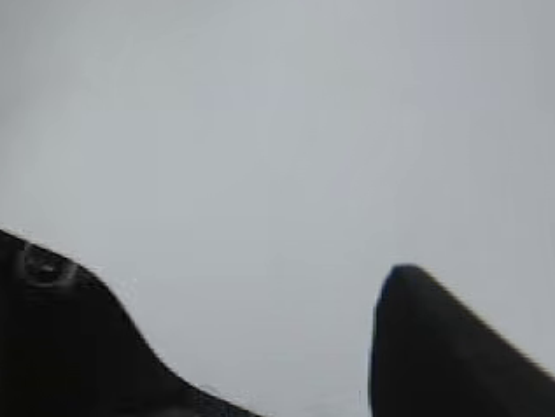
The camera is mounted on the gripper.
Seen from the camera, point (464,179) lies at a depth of 28.5 cm.
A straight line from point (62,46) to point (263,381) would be 13.6 cm long.
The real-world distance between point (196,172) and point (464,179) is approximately 8.8 cm.
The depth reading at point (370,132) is 28.7 cm.
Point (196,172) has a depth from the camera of 29.4 cm.
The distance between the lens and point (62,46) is 29.7 cm.
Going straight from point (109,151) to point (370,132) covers 9.0 cm.
